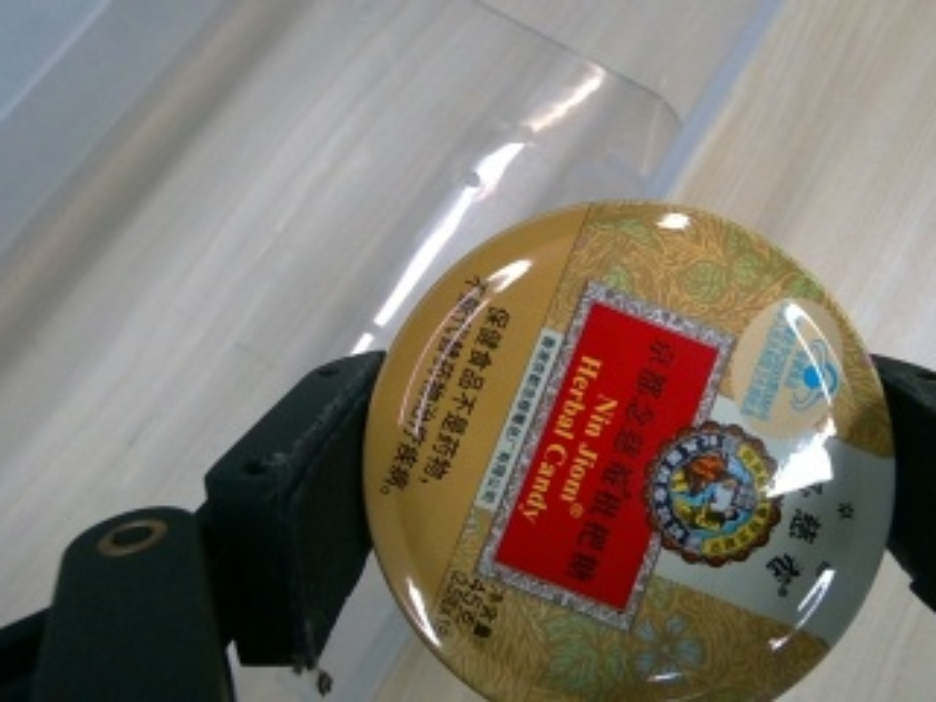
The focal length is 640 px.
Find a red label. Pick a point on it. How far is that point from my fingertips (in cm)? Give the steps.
Where the fingertips would meet: pixel (616, 393), depth: about 11.4 cm
Red label: pixel (577, 536), depth: about 7.7 cm
Ahead = object depth - fingertip depth = 7.7 - 11.4 = -3.7 cm
Right of the fingertips: about -0.8 cm
Down from the fingertips: about 1.5 cm
Total distance = sqrt(ahead^2 + right^2 + down^2) = sqrt((-3.7)^2 + (-0.8)^2 + 1.5^2) = 4.1 cm
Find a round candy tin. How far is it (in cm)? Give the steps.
Location: (627, 460)
Opposite edges: (367, 450), (890, 450)
Size in the image = 890 - 367 = 523 px
True size: about 6.5 cm
Depth = focal length * true size / size in the image = 640 * 6.5 / 523 = 8.0 cm
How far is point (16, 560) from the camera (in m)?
0.212
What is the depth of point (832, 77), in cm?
26.5
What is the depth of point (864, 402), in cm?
7.9
